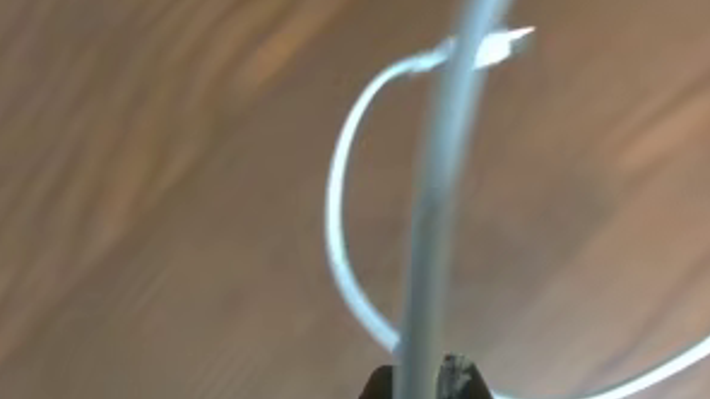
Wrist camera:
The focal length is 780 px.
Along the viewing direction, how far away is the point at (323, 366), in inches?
It's about 16in away.
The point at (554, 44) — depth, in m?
That's 0.40m.
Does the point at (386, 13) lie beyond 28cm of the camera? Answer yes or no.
yes
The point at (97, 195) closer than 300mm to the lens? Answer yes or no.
no
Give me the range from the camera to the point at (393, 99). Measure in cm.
It's 41cm away.
